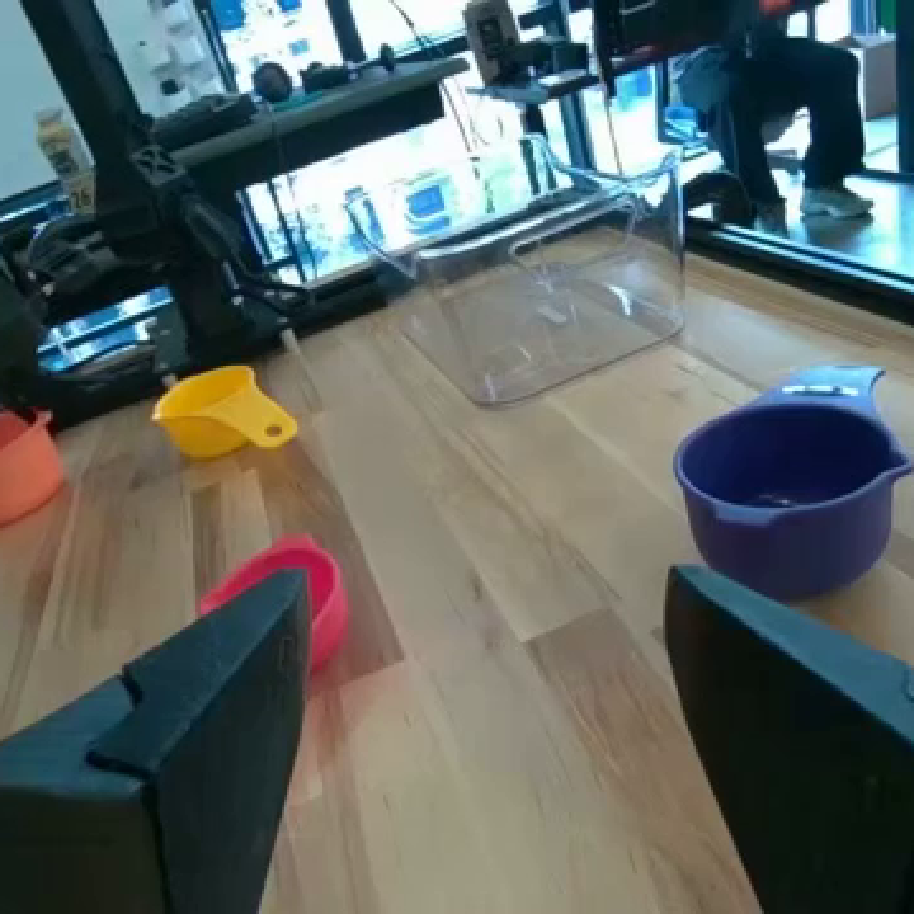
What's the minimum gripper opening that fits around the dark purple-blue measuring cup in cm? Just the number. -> 7.4
